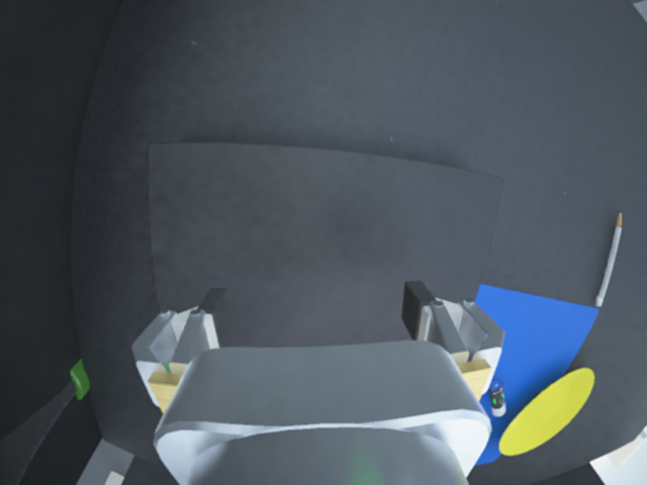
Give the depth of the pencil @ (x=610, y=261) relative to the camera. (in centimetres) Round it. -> 25cm
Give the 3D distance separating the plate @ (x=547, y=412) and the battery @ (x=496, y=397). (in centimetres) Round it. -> 19cm
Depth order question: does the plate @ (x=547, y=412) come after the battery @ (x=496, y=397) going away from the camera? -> yes
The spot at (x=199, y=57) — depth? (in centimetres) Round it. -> 19cm
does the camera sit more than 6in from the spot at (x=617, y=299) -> yes
